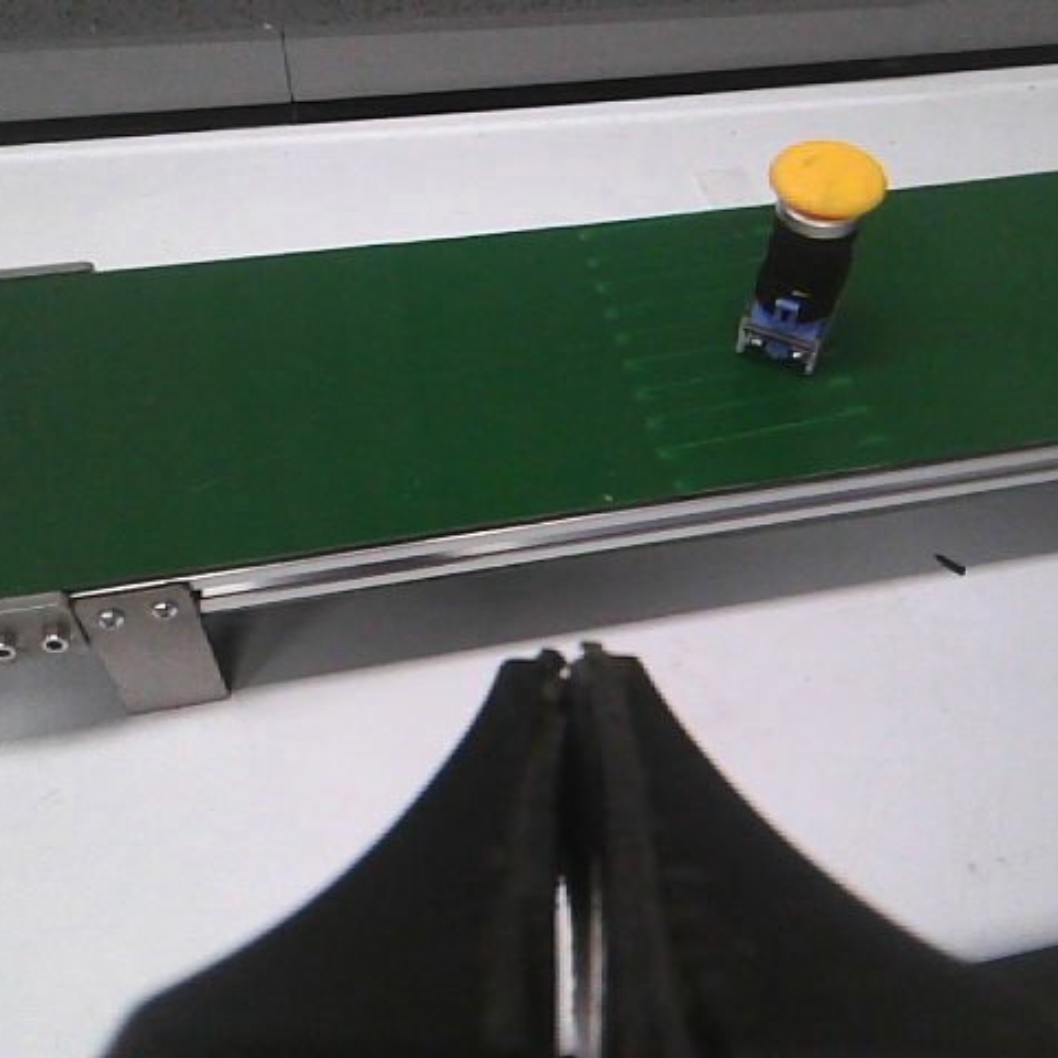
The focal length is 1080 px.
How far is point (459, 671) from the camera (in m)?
0.393
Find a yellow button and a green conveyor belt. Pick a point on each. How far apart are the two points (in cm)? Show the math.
Yellow button: at (823, 177), depth ≈ 33.8 cm
Green conveyor belt: at (109, 428), depth ≈ 36.8 cm
Difference in the image plane ≈ 24.7 cm
Depth difference = 36.8 - 33.8 = 3.0 cm
Distance = √(difference in the image plane² + depth difference²) = √(24.7² + 3.0²) = 24.9 cm
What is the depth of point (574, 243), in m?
0.442
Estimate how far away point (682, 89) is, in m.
0.648
